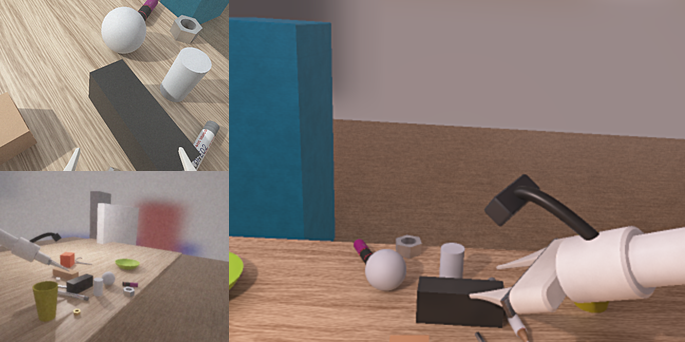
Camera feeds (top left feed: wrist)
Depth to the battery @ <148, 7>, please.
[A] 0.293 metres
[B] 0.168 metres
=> A
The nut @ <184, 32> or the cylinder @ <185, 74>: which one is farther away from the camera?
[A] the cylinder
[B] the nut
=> B
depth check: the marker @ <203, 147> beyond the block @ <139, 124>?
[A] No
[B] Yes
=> B
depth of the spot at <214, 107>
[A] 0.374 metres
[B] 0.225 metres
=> B
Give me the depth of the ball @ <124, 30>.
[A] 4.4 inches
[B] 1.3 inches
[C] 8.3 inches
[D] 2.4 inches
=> C
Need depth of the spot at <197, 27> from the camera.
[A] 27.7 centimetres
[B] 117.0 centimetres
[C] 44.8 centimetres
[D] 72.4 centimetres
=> A
